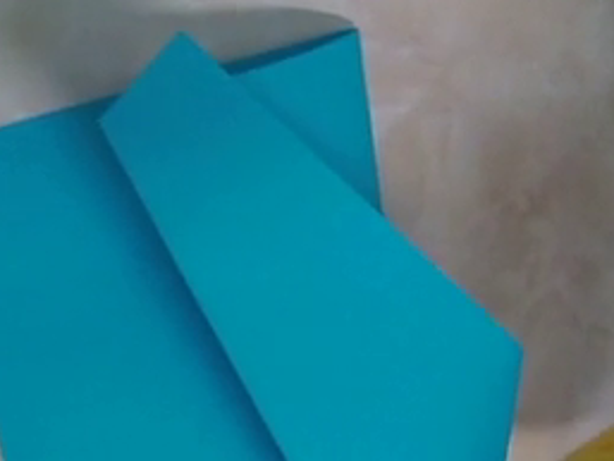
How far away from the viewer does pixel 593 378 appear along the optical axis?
296mm

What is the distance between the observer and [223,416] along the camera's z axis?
172 millimetres

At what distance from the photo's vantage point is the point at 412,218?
0.213 meters

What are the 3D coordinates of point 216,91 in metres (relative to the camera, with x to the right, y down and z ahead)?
(-0.015, -0.023, 0.155)

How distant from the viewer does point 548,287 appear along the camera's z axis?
0.874 feet

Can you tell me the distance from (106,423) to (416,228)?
0.089 m

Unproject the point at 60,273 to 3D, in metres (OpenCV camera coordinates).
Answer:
(-0.038, 0.007, 0.146)

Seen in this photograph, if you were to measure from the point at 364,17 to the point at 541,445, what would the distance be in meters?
0.145

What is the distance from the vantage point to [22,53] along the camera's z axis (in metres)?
0.137

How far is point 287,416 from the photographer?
0.170 meters

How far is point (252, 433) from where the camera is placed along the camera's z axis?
17.7cm

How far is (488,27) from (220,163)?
10.1 cm

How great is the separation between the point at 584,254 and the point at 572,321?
21 mm

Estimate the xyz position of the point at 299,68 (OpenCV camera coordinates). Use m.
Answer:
(-0.001, -0.031, 0.179)

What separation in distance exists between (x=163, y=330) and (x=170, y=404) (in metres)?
0.013

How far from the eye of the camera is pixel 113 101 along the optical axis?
14.9cm

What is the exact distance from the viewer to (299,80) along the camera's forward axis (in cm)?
18.0
